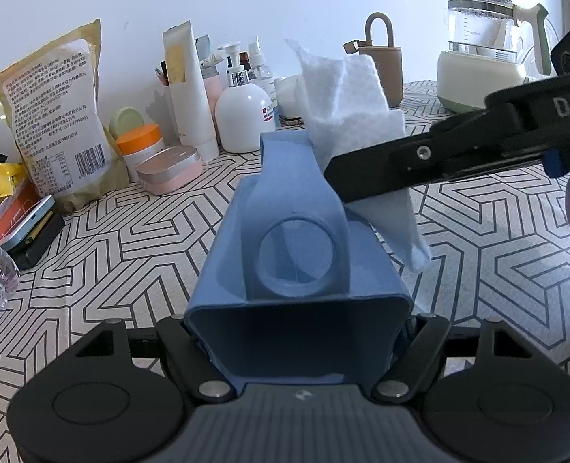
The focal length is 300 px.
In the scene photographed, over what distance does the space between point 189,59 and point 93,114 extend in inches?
5.24

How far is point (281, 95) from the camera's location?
431 mm

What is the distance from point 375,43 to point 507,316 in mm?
596

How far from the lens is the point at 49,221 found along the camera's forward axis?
0.285 m

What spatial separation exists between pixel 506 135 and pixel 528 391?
7.3 cm

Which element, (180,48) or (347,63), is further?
(180,48)

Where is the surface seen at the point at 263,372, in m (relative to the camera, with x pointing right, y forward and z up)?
(-0.008, 0.092, -0.046)

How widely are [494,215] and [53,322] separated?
1.217 feet

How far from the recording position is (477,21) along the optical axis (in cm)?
31.0

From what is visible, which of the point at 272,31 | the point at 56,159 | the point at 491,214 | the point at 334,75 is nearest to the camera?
the point at 334,75

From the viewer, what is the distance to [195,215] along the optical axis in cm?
27.2

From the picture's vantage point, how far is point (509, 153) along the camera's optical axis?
0.251 feet

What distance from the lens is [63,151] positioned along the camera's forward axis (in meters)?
0.290

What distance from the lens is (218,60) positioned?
0.345m

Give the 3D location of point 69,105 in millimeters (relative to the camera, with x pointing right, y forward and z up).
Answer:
(-263, 273, 151)

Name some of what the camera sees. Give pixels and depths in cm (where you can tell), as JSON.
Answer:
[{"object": "orange-lidded jar", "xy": [140, 142], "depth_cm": 34.4}, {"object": "patterned tablecloth", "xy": [501, 232], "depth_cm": 19.3}, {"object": "wipe", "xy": [351, 102], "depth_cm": 11.2}, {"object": "snack bag", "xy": [59, 114], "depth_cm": 27.3}, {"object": "kettle", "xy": [489, 49], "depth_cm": 31.9}, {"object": "blue container", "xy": [298, 260]}]

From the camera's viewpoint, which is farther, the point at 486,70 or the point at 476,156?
the point at 486,70

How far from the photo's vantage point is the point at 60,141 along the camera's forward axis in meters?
0.284
